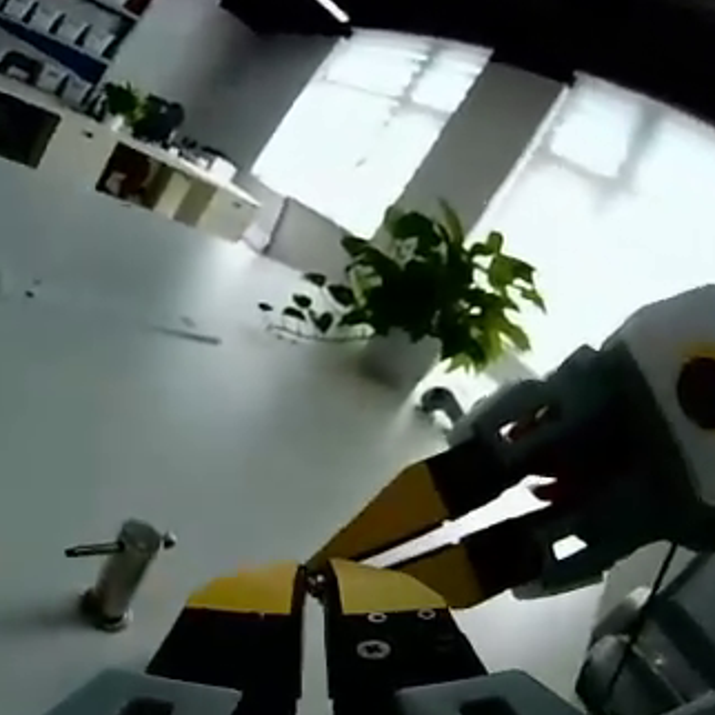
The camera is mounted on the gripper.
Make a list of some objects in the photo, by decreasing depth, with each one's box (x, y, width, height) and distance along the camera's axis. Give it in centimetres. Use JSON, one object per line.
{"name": "white cabinet", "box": [173, 187, 85, 55], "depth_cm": 313.0}
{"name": "green potted plant", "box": [104, 82, 40, 47], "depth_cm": 259.6}
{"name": "white cabinet", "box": [38, 113, 77, 76], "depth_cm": 226.0}
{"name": "green potted plant", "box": [260, 202, 284, 187], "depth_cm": 82.2}

